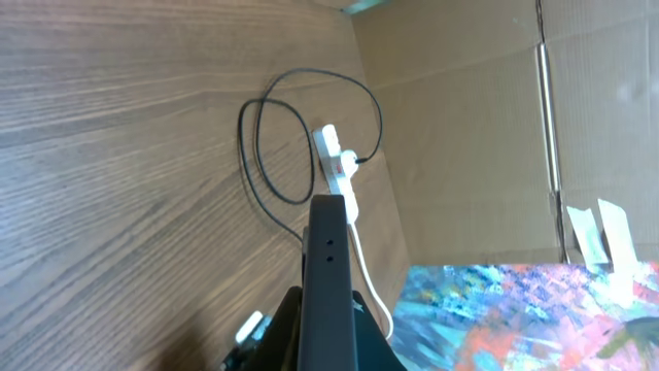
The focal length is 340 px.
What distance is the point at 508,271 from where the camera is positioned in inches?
39.72

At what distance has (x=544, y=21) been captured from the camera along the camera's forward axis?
770 millimetres

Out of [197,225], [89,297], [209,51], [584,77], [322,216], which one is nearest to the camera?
[322,216]

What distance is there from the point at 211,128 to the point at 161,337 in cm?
24.5

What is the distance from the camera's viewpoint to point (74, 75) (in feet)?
0.960

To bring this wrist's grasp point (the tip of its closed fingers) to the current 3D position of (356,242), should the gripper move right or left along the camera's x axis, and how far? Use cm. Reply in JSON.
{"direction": "right", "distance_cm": 6.0}

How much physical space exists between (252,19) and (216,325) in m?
0.455

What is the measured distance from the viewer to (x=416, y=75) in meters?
0.930

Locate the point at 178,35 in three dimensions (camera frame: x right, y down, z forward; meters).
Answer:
(-0.182, -0.181, 0.399)

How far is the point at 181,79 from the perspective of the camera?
395mm

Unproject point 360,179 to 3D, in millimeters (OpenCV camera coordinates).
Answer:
(77, -16, 848)

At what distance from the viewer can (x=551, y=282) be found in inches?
37.99

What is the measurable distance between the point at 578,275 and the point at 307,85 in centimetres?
90.5

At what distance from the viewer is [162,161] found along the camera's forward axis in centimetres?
35.8

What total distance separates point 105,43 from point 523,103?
88.4 centimetres

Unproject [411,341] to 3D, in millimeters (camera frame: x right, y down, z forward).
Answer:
(301, 579, 1240)

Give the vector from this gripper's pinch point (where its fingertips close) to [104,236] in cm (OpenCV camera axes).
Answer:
(-20.1, 1.1, 20.1)

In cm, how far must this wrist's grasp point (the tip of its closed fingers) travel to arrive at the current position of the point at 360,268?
69.4

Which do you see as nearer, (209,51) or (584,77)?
(209,51)

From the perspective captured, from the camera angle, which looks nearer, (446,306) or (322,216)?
(322,216)

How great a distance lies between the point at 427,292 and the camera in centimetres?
114.7

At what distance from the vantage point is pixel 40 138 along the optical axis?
26.4 centimetres

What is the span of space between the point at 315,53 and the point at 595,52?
0.635 metres

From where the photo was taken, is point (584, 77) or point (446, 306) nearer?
point (584, 77)

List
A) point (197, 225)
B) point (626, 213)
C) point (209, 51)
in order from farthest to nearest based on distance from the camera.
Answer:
1. point (626, 213)
2. point (209, 51)
3. point (197, 225)

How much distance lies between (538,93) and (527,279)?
54.2 cm

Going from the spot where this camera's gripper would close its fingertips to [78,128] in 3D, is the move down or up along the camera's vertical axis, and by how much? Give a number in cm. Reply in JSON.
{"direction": "up", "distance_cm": 8.4}
